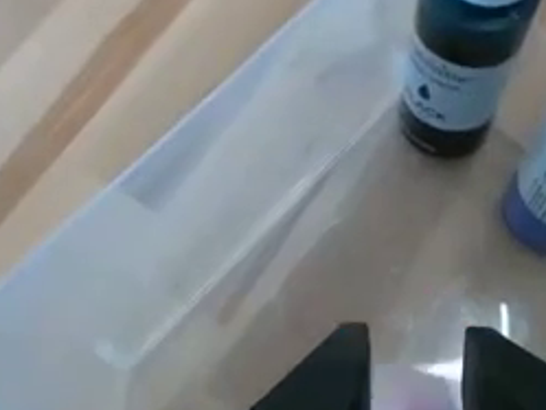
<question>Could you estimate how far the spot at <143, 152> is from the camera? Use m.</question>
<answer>0.284 m</answer>
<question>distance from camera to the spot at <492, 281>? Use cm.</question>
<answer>25.2 cm</answer>
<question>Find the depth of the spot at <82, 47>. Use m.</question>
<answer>0.306 m</answer>
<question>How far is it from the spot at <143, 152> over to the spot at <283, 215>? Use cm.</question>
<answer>6.1 cm</answer>
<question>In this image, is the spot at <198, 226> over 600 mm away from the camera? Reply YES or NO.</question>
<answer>NO</answer>
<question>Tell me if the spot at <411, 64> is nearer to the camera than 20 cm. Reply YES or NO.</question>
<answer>NO</answer>
